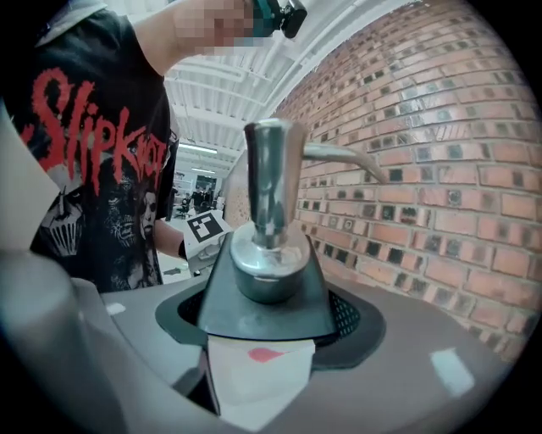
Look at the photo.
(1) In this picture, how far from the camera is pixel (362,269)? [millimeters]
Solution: 343 mm
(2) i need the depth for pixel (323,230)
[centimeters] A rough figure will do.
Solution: 54 cm
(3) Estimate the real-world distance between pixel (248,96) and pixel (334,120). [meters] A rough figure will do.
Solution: 1.97 m
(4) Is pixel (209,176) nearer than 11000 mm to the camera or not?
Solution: yes
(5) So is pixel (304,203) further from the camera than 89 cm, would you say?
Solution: no
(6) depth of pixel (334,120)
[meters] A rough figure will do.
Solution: 0.57 m
